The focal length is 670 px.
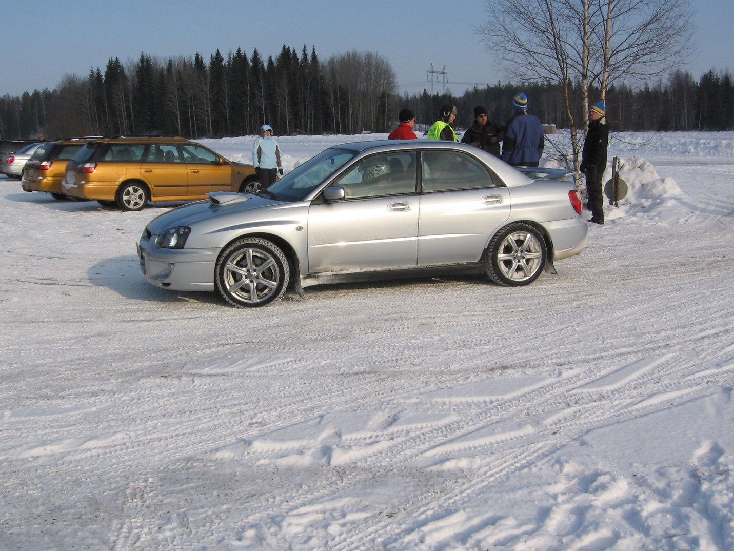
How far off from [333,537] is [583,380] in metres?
2.40

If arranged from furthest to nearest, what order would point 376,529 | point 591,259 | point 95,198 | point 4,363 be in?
point 95,198, point 591,259, point 4,363, point 376,529

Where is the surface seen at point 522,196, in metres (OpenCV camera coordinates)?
(1.65, -0.84, 7.16)

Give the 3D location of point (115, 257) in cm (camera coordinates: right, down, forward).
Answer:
(-349, -25, 926)

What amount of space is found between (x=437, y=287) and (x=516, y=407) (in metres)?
3.23

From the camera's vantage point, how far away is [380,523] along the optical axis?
9.65ft

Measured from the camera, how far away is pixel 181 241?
631 centimetres

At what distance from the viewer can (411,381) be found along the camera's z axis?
4.57 meters

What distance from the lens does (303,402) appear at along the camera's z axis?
4216mm

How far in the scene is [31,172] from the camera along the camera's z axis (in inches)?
665

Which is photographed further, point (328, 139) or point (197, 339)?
point (328, 139)

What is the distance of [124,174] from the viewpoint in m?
14.5

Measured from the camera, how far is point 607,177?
47.4 ft

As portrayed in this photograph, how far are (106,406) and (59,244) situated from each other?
702 cm

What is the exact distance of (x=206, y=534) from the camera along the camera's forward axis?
2857 millimetres

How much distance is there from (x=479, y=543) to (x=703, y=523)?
0.97 m

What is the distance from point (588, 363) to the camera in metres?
4.89

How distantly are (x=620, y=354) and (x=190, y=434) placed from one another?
3183mm

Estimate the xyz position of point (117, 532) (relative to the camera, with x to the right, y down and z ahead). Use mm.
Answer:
(-1066, 1097, 2860)

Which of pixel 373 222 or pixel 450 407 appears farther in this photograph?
pixel 373 222

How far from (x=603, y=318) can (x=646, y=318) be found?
1.20ft

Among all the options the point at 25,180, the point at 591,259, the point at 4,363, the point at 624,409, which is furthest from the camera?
the point at 25,180
